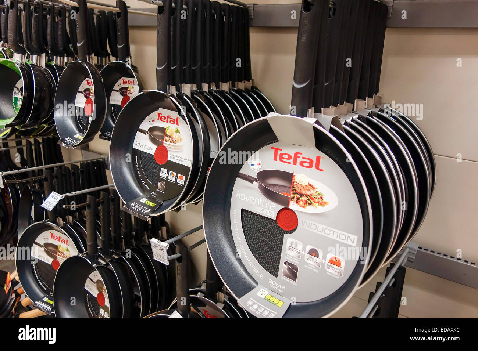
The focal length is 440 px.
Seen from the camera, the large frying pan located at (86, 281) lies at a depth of 1207 millimetres.
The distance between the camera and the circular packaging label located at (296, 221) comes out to 665 millimetres.
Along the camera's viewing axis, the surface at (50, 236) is 1304 millimetres out.
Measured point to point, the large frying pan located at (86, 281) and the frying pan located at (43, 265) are 231 millimetres apart.
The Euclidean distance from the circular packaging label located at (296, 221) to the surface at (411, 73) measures 366 millimetres.
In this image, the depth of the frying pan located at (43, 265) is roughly 1349 millimetres.
